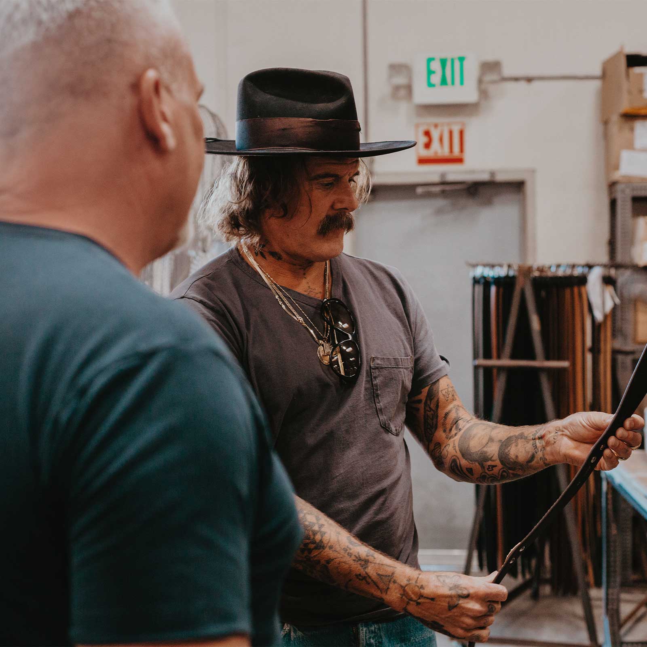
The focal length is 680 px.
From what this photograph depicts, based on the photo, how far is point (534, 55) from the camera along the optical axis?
3801 millimetres

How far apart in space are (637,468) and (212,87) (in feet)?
9.90

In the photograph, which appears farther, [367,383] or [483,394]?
[483,394]

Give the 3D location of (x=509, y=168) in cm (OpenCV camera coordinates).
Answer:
(106, -88, 385)

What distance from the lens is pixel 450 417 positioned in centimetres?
139

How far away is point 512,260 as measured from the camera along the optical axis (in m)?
3.94

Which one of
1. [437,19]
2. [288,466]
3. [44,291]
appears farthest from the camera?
[437,19]

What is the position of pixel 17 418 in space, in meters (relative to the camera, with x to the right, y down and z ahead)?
(-0.19, 0.06, 0.42)

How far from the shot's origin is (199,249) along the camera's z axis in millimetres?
3246

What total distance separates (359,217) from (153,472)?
144 inches

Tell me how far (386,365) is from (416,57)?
294cm

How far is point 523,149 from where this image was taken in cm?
383

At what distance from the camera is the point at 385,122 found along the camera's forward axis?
12.8 ft

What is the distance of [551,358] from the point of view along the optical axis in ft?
10.3

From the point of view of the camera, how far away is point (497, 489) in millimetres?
3031

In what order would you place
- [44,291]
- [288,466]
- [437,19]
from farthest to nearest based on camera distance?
[437,19] > [288,466] > [44,291]

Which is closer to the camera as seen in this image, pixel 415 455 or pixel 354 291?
pixel 354 291

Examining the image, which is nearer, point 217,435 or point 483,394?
point 217,435

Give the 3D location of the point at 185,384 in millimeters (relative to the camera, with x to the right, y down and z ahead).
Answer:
(-88, 39, 432)

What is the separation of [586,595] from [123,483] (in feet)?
9.43

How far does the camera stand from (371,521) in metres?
1.25

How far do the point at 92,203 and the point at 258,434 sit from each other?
0.69 feet

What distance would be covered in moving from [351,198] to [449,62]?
9.09 feet
